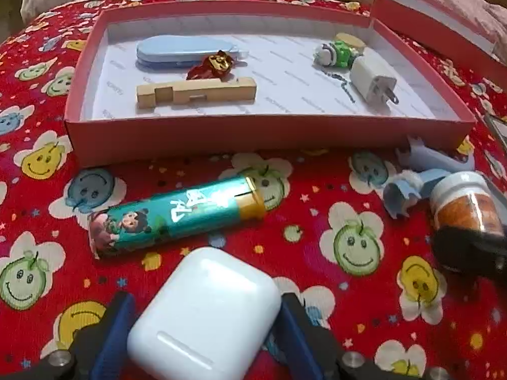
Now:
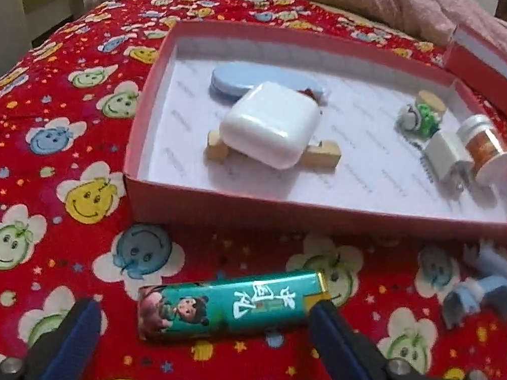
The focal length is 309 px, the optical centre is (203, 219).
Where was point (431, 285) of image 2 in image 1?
[367, 183]
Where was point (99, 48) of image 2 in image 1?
[40, 49]
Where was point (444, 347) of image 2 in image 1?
[394, 236]
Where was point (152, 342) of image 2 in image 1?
[105, 260]
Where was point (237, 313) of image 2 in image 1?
[175, 218]
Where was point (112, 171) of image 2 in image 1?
[59, 135]
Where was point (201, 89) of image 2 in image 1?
[130, 62]
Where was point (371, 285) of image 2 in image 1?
[304, 186]
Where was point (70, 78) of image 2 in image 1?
[17, 75]
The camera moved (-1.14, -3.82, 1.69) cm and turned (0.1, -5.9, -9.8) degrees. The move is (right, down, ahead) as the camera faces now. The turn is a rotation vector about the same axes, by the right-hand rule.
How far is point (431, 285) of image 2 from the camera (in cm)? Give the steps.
In image 1: (367, 183)
Lens distortion: too large to triangulate
Depth by eye ~ 13.1 cm
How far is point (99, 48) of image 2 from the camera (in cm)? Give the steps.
In image 1: (40, 49)
Lens distortion: too large to triangulate
Depth by eye ~ 25.8 cm
